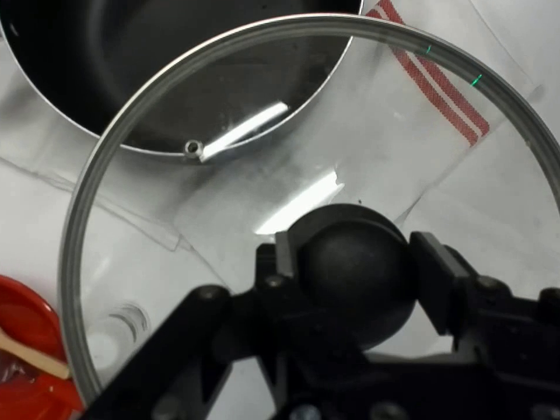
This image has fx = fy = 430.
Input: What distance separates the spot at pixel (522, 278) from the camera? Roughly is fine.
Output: 40 centimeters.
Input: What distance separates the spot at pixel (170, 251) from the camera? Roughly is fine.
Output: 39 centimeters.
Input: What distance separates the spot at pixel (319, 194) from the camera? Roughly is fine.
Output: 39 centimeters.
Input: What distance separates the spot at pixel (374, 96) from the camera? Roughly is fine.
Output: 40 centimeters.
